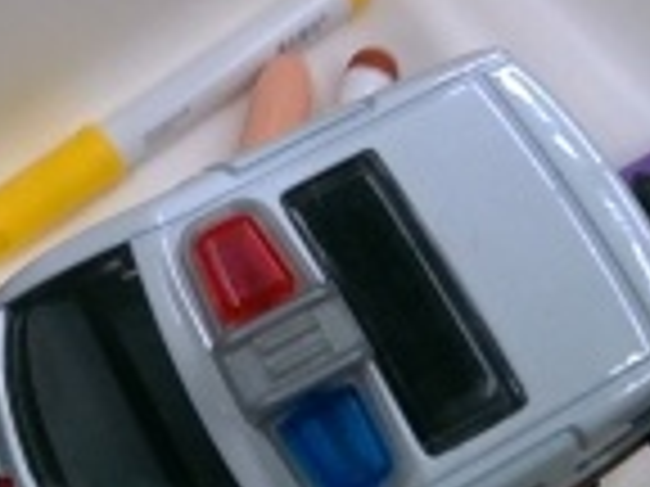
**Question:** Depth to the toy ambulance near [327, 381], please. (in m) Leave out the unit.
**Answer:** 0.076

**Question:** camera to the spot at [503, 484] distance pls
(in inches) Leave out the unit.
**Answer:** 3.1

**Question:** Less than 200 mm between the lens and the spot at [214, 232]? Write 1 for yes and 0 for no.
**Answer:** 1

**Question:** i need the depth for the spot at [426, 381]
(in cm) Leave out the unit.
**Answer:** 8.0

